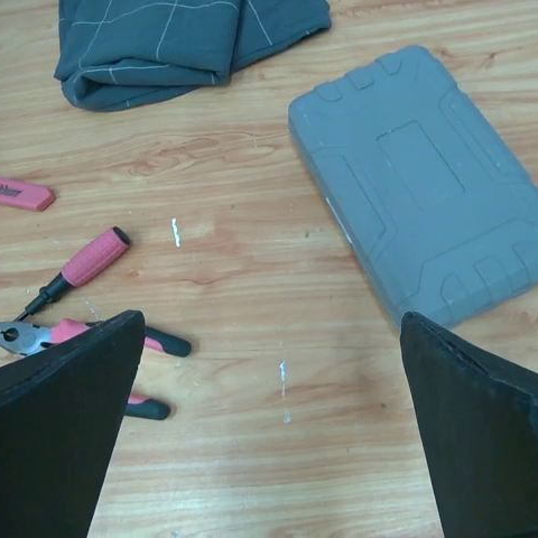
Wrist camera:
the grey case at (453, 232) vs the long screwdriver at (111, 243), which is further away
The long screwdriver is the more distant one.
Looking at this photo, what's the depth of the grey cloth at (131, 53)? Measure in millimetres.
381 millimetres or so.
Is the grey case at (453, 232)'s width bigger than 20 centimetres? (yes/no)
No.
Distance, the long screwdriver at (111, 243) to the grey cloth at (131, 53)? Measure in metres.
I'd say 0.175 metres.
